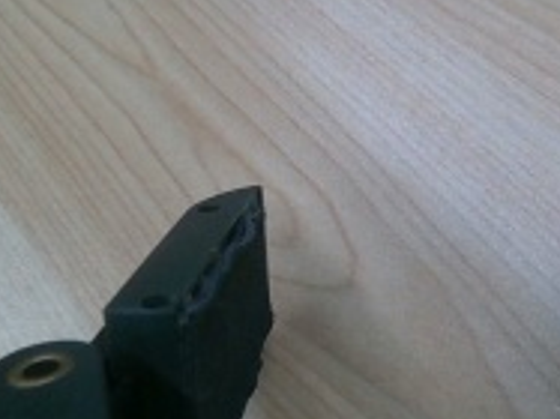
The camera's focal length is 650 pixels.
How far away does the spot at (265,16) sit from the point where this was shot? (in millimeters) about 150 millimeters
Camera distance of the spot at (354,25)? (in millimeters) about 144 millimeters
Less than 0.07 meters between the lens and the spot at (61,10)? no
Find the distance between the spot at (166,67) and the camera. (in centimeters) about 14.8 centimeters
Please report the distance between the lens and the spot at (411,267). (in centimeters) about 11.3 centimeters
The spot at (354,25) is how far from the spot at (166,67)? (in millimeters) about 42 millimeters
